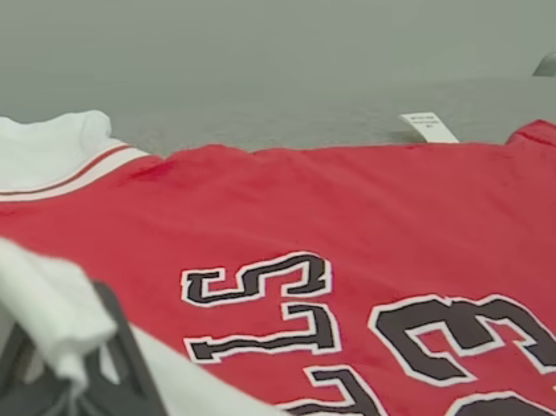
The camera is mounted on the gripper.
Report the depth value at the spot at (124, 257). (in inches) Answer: 10.4 inches, roughly.
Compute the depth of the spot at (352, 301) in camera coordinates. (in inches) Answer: Estimated at 11.1 inches.
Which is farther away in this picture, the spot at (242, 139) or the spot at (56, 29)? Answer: The spot at (56, 29) is the farther one.
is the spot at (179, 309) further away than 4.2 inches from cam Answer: Yep.
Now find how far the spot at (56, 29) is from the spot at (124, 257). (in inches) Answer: I get 17.6 inches.
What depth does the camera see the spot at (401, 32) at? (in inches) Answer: Maybe 38.0 inches.
